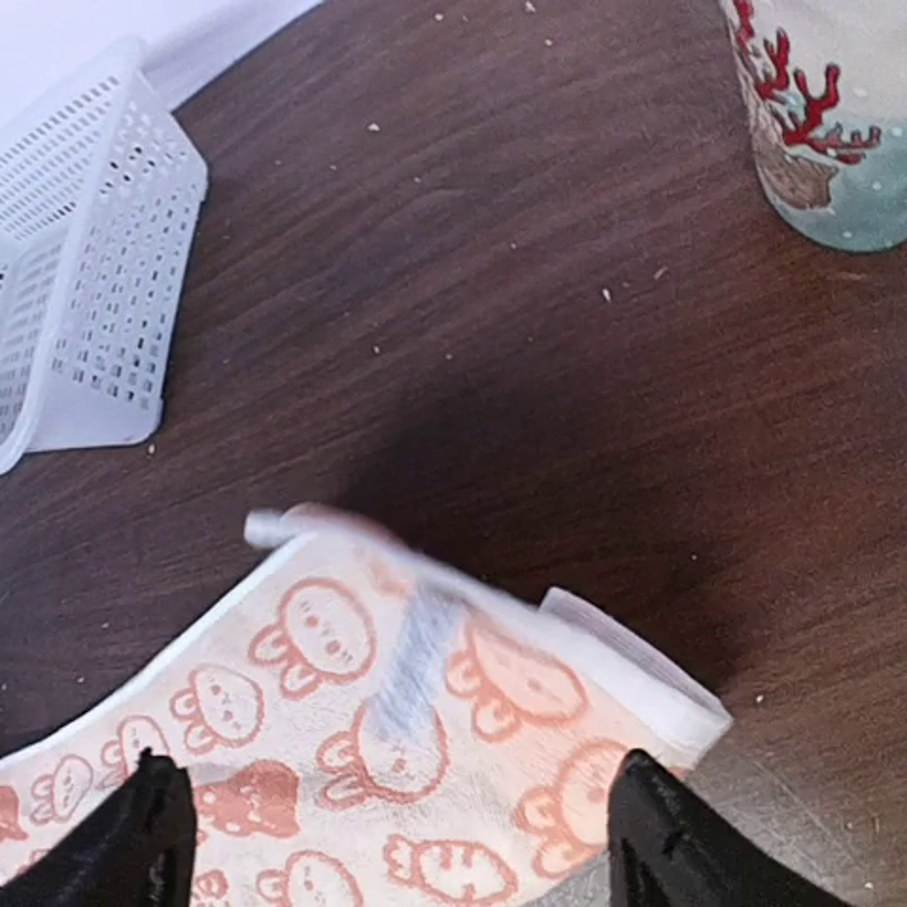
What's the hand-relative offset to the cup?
right by 0.113 metres, up by 0.123 metres, forward by 0.071 metres
